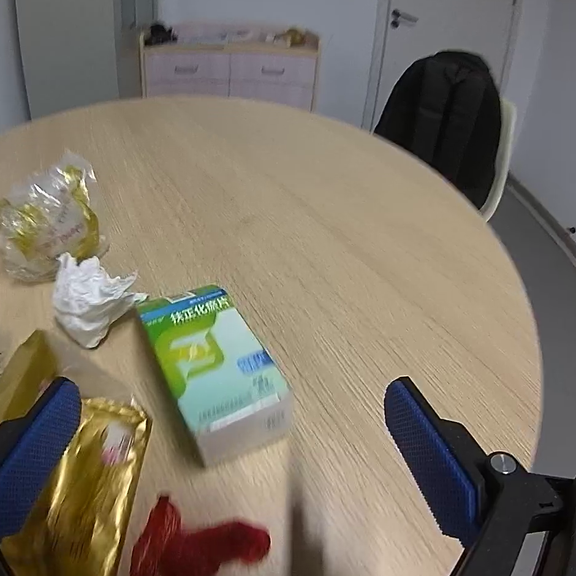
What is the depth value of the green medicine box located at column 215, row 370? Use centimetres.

Somewhere near 16.7 centimetres.

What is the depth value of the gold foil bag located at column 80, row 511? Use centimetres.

Somewhere near 14.5 centimetres.

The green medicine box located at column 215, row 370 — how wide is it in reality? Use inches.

Something like 1.9 inches.

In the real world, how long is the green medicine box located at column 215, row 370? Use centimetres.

I'd say 8.8 centimetres.

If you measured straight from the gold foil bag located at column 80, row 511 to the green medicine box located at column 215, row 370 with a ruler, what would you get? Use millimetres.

Best guess: 98 millimetres.

